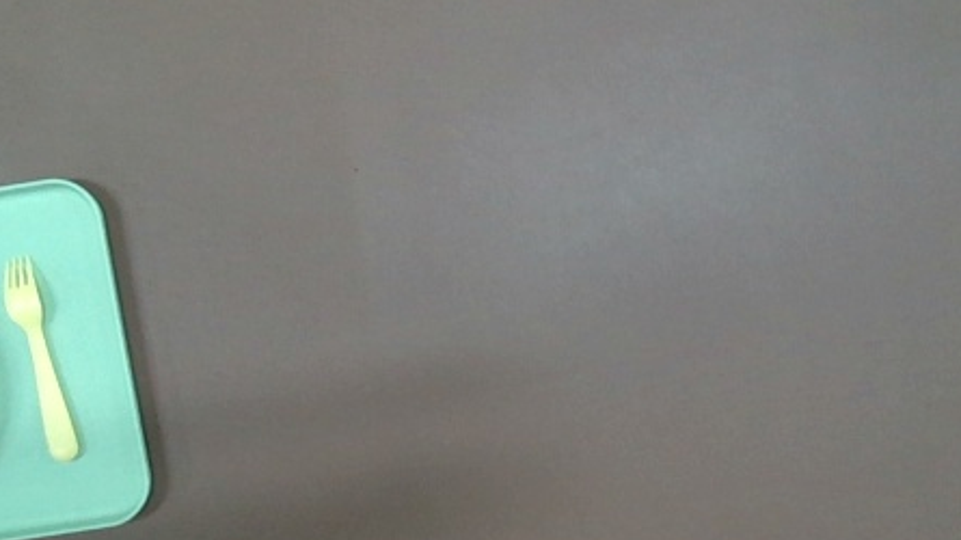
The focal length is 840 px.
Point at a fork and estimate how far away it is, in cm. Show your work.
Pixel: (20, 281)
Endpoints: (13, 261), (64, 462)
Apparent size = √((64 - 13)² + (462 - 261)²) = 207 px
Actual size ≈ 15.7 cm
Depth = focal length · actual size / apparent size = 840 · 15.7 / 207 = 63.7 cm
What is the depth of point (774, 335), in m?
0.629
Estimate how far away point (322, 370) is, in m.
0.633
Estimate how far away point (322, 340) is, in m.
0.632
